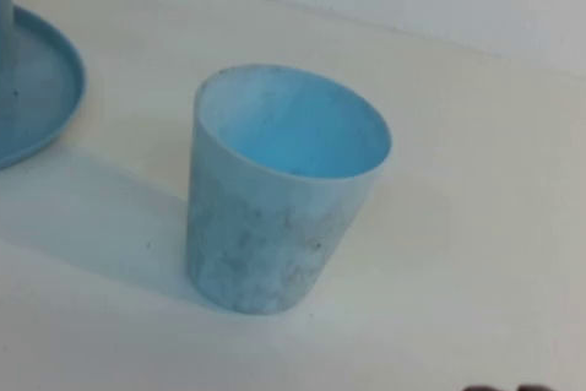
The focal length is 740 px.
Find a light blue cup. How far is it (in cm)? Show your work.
Pixel: (292, 148)
Opposite edges: (280, 310), (296, 70)
Span in pixels = √((296 - 280)² + (310 - 70)²) = 241 px
Actual span ≈ 10.4 cm
Depth = focal length · actual span / span in pixels = 740 · 10.4 / 241 = 31.9 cm
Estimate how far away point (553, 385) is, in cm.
34.0
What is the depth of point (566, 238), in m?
0.425
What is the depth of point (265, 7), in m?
0.567
